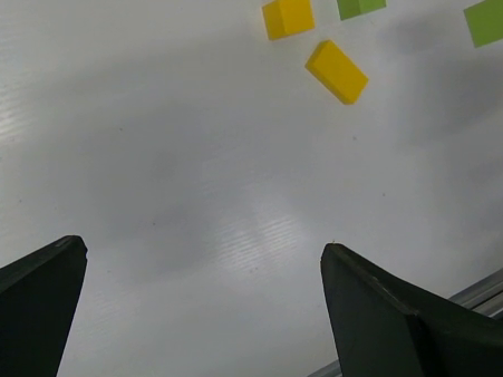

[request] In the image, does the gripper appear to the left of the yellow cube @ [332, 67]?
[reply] yes
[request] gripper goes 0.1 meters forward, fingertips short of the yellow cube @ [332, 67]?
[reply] yes
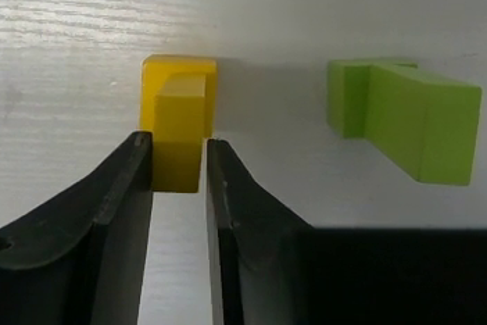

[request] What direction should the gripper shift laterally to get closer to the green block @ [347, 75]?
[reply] right
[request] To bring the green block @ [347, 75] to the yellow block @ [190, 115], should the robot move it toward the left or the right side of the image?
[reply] left
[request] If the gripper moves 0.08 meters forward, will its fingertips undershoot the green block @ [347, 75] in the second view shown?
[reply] no
